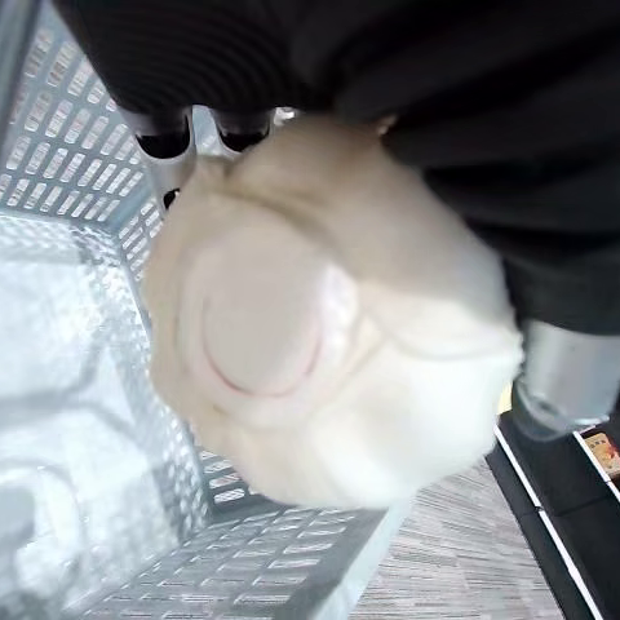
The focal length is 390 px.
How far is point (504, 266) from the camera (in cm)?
6.7
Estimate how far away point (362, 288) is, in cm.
6.9
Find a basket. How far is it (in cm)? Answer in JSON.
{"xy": [39, 425], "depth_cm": 28.9}
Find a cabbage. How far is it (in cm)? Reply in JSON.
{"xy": [311, 323], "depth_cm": 7.0}
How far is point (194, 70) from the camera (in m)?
0.07
